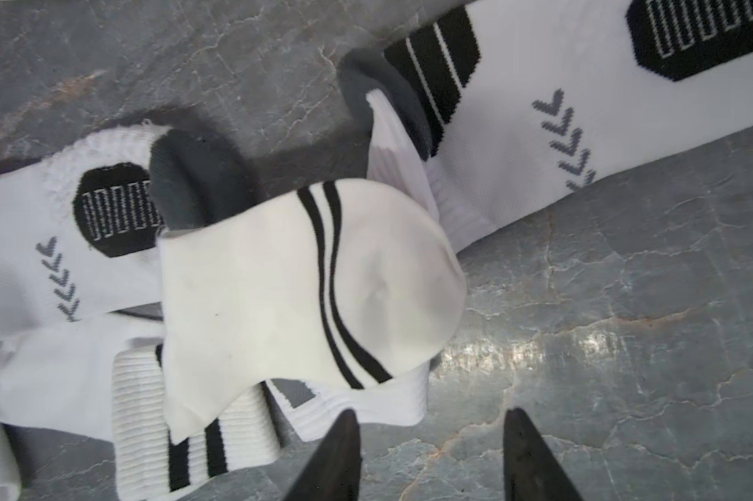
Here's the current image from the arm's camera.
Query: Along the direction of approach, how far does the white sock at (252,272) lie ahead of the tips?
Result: 6.6 centimeters
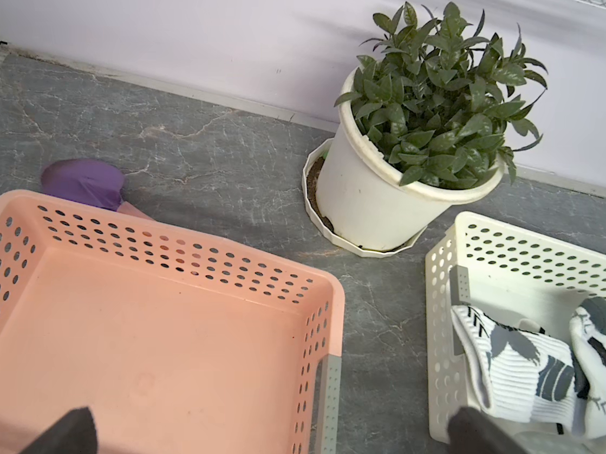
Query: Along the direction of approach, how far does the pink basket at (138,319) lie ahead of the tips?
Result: 21.1 centimeters
